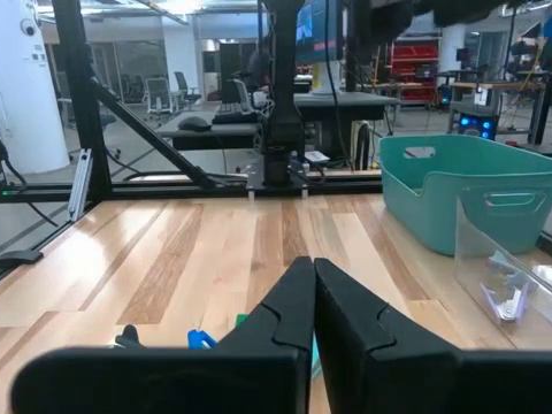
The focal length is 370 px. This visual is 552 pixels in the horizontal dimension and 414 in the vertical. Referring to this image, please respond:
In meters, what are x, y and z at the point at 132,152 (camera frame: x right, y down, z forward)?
(-0.421, -0.160, 1.104)

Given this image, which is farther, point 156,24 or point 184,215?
point 156,24

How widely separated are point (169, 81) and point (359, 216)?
13.182 feet

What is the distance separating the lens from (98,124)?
69.2cm

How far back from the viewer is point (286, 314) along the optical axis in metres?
0.070

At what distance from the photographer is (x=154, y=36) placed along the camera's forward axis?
159.91 inches

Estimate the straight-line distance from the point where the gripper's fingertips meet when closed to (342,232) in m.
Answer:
0.481

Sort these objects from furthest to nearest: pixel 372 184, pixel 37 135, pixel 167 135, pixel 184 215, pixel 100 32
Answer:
pixel 100 32 → pixel 37 135 → pixel 167 135 → pixel 372 184 → pixel 184 215

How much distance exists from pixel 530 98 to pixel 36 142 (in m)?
5.227

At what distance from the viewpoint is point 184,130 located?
1.177 meters

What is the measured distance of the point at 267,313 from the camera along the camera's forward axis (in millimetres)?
71

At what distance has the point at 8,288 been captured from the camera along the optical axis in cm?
45.3

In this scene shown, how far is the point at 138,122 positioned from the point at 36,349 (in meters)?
0.452

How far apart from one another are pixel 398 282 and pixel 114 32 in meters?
4.468

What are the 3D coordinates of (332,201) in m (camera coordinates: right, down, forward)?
(0.107, -0.010, 0.714)

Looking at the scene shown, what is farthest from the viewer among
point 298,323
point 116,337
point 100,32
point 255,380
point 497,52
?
point 497,52

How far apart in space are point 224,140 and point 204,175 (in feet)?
1.421

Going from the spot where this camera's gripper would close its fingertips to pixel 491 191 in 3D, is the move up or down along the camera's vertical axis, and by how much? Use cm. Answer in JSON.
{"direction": "up", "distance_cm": 3.7}

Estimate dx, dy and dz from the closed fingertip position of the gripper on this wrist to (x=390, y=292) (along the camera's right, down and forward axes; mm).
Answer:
(119, 78, 317)

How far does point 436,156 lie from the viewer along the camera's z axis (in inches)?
27.10

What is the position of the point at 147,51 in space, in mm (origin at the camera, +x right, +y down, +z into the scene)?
(-1402, -1701, 4096)

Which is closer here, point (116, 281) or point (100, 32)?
point (116, 281)

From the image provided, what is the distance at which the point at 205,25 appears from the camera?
4.013m

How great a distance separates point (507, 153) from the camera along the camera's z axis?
0.579 meters

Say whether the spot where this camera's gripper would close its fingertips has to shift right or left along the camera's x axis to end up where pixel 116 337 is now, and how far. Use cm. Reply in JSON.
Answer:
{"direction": "left", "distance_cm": 15.6}

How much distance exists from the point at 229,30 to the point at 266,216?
3.920m

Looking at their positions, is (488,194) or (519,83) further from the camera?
(519,83)
